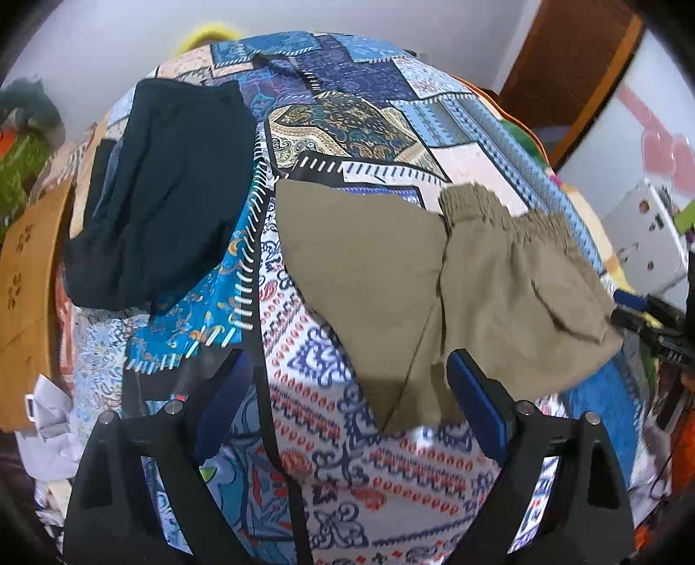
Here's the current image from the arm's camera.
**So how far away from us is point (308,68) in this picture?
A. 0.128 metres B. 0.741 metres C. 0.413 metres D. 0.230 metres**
C.

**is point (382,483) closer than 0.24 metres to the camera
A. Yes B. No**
A.

